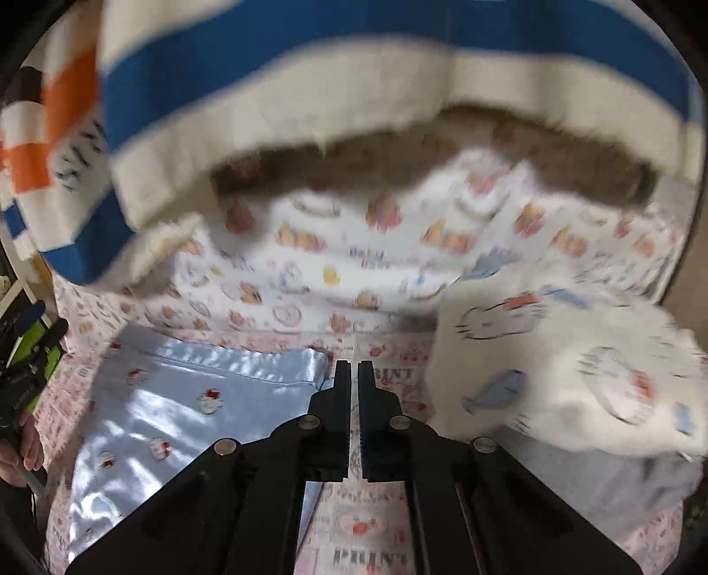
For the surface at column 554, row 373 versus the surface at column 388, row 210, closer to the camera is the surface at column 554, row 373.
The nearer to the camera, of the surface at column 300, row 363 and the surface at column 383, row 76, is the surface at column 383, row 76.
Depth-wise, of the surface at column 508, row 151 and the surface at column 286, row 406, the nearer is the surface at column 286, row 406.
